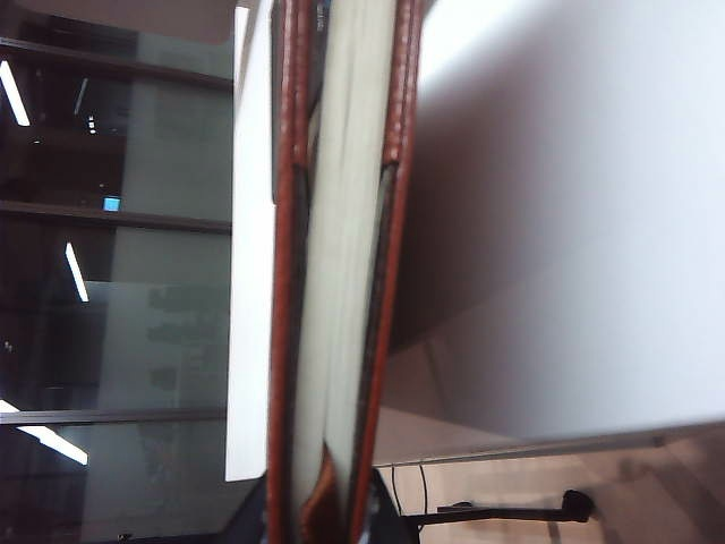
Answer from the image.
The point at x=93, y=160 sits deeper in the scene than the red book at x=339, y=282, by 2.9 m.
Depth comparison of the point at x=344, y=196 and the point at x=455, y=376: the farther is the point at x=455, y=376.
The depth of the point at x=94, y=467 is 2.5 m.
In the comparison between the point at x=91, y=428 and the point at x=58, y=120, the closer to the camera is the point at x=91, y=428.
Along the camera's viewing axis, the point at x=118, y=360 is 2.7 m out.
